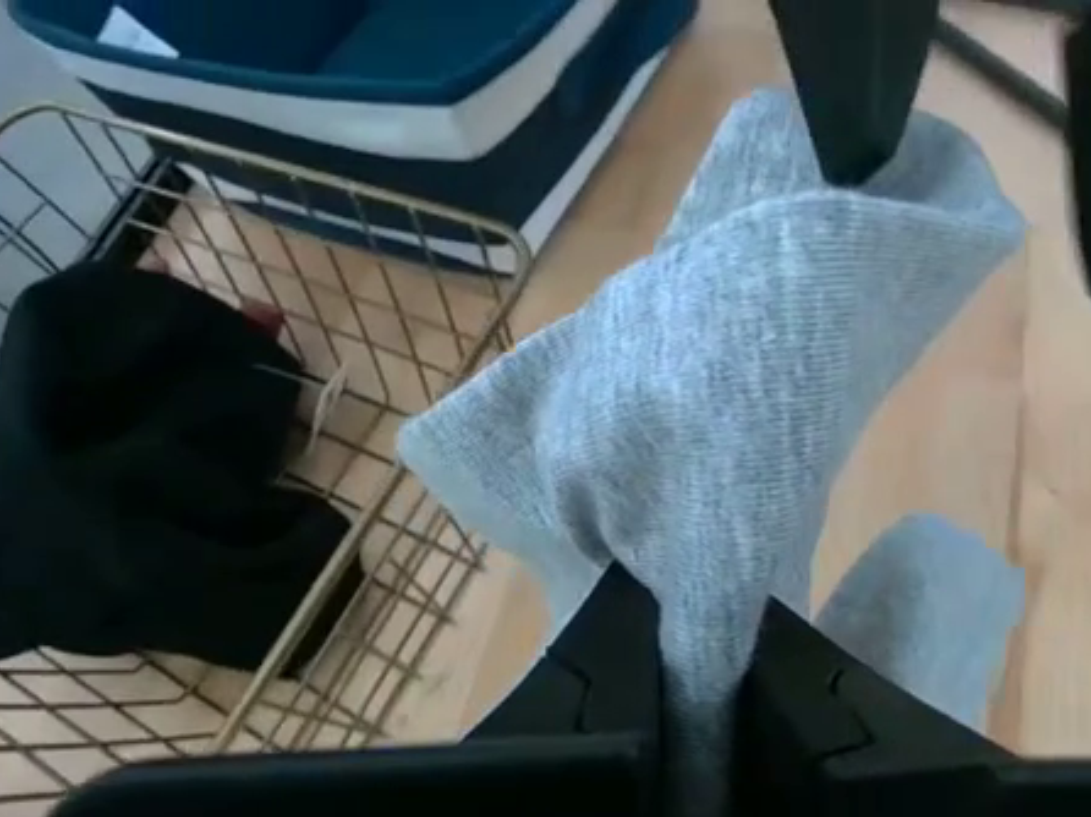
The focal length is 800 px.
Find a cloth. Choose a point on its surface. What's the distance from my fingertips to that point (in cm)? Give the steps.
Where the fingertips would meet: pixel (674, 587), depth ≈ 11.0 cm
Cloth: pixel (130, 541), depth ≈ 27.0 cm
Forward = object depth - fingertip depth = 27.0 - 11.0 = 16.0 cm
Right of the fingertips ≈ -17.1 cm
Down from the fingertips ≈ 1.3 cm
Distance = √(forward² + right² + down²) = √(16.0² + (-17.1)² + 1.3²) = 23.5 cm
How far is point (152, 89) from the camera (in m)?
0.347
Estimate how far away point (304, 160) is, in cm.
35.4
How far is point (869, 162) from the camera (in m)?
0.091
